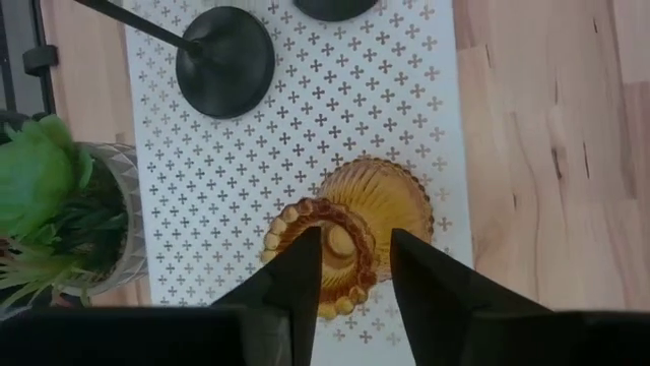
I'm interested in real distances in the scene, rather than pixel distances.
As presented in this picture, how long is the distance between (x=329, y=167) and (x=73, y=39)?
448mm

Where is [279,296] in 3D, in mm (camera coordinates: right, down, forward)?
(-9, 21, 62)

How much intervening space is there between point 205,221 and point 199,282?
4.4cm

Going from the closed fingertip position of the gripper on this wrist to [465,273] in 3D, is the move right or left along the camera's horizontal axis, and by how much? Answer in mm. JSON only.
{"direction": "right", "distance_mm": 20}

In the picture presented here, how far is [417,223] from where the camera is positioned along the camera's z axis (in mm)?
154

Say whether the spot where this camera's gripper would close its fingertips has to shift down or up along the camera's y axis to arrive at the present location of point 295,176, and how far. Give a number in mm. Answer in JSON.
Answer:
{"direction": "up", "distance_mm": 23}

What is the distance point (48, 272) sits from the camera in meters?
0.230

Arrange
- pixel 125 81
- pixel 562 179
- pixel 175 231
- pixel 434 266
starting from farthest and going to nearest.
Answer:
pixel 125 81, pixel 562 179, pixel 175 231, pixel 434 266

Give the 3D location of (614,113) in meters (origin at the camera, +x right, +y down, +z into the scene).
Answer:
(0.231, -0.057, 0.260)

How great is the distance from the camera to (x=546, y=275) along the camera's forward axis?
0.888ft

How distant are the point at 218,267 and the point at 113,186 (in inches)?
4.50

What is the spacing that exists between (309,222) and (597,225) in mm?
263

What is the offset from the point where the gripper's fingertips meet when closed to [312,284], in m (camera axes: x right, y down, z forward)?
(-0.014, 0.006, -0.027)

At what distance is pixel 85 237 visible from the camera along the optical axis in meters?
0.240

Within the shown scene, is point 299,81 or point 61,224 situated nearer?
point 299,81

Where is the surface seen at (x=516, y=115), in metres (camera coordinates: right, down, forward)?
(0.161, -0.058, 0.275)

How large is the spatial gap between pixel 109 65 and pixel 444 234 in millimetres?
448

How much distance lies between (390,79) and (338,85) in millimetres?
29

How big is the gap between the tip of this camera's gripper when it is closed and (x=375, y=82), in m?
0.107

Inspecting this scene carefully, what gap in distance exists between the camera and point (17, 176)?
23.1 centimetres

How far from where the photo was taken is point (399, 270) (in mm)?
91

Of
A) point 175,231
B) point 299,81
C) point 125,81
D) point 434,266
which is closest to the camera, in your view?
point 434,266

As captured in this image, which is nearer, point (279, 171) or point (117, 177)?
point (279, 171)

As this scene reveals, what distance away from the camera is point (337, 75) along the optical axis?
0.188m

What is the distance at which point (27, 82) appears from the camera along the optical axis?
1.476 feet

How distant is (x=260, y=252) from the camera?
0.210m
